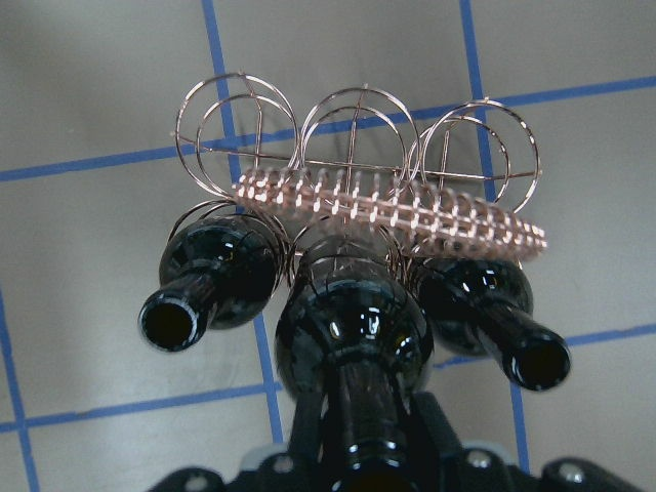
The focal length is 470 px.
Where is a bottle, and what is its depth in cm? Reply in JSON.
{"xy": [219, 263], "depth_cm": 25.7}
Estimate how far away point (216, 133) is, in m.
0.440
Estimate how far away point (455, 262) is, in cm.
29.0
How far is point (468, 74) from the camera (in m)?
0.442
